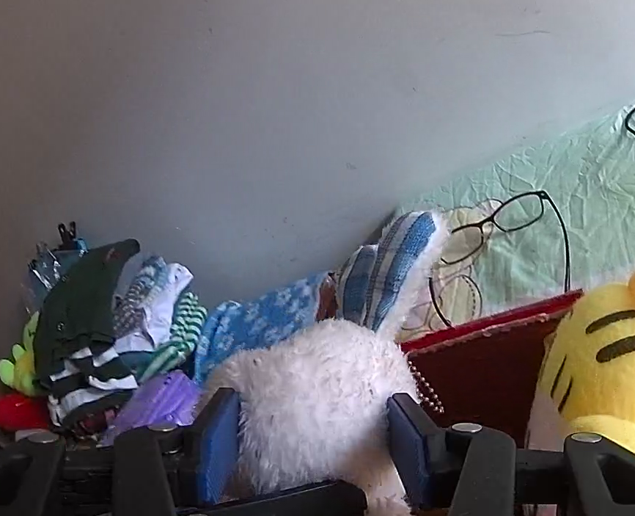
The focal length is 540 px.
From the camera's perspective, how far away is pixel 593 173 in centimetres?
49.3

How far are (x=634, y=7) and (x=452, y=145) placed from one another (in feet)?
0.931

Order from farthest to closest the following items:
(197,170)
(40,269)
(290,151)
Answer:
1. (40,269)
2. (197,170)
3. (290,151)

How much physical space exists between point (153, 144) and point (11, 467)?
77.7cm

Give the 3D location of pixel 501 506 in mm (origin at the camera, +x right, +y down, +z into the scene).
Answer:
(25, 34, 67)

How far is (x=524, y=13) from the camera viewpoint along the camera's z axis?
1.697ft

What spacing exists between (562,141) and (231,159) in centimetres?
44.9

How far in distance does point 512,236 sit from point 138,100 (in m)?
0.552

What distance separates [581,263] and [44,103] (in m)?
0.818

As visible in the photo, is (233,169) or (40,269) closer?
(233,169)

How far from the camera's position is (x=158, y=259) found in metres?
0.837

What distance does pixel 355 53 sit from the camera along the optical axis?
0.614m

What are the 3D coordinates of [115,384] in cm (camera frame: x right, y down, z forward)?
(-28.4, 17.6, 72.0)

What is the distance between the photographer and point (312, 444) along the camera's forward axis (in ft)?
0.425

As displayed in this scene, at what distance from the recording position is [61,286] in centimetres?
77.4

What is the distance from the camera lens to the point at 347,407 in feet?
0.440

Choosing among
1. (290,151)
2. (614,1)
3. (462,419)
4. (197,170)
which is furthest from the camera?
(197,170)

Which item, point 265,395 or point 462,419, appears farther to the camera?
point 462,419

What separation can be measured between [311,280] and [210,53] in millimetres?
331

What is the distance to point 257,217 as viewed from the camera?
832 mm

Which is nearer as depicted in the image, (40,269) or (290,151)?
(290,151)

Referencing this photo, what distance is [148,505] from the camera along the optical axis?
67 millimetres

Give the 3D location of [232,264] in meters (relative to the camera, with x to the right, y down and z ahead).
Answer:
(-0.144, 0.011, 0.918)
